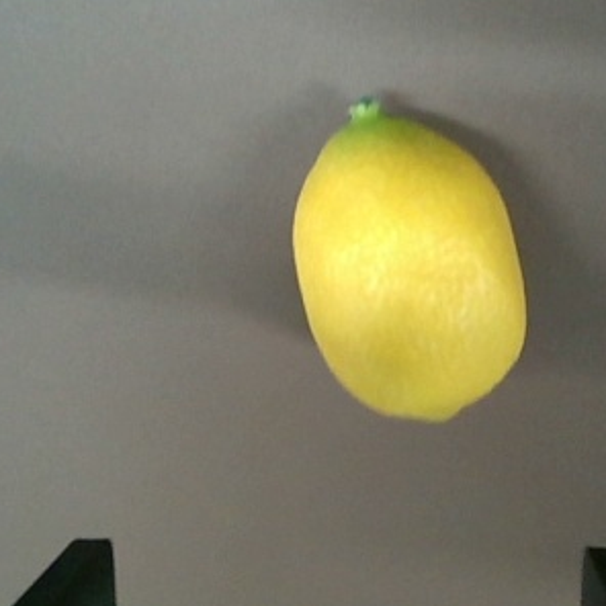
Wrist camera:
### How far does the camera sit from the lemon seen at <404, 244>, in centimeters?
20.3

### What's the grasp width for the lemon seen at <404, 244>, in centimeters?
6.0

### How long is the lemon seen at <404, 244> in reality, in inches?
3.7

